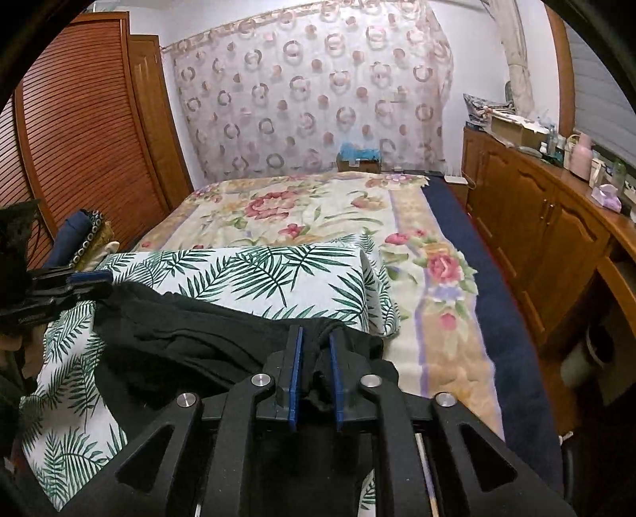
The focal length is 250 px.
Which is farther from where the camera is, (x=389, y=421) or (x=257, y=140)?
(x=257, y=140)

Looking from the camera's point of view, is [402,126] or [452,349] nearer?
[452,349]

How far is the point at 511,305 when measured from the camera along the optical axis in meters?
0.520

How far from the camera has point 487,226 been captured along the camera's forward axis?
4.403 feet

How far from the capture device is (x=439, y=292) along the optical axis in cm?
58.3

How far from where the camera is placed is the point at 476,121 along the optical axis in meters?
1.233

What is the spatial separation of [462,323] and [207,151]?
2488 mm

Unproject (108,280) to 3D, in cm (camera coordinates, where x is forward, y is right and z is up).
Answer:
(23.4, -25.1, -0.7)

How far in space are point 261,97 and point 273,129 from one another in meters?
0.316

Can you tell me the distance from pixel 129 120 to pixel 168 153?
469 millimetres

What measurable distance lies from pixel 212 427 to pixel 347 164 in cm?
200.5

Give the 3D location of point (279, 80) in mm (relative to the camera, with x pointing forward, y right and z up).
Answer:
(1596, -283, 1587)

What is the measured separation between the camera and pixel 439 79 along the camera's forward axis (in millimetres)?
1348

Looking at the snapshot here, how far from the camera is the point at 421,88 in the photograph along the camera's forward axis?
4.732ft

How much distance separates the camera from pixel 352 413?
0.072 metres

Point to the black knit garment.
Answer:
(191, 342)

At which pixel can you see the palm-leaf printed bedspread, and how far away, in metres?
[254, 275], 0.283 metres

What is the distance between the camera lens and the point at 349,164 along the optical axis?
1.821 meters

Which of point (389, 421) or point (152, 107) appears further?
point (152, 107)
